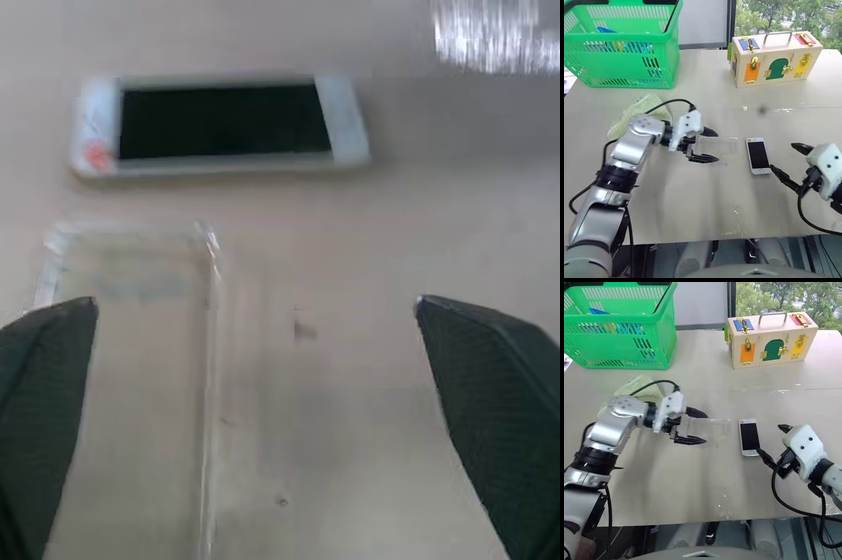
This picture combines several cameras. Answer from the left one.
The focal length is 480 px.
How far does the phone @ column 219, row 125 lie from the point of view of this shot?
It's roughly 19.9 cm from the lens.
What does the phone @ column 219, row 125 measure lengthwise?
My estimate is 12.1 cm.
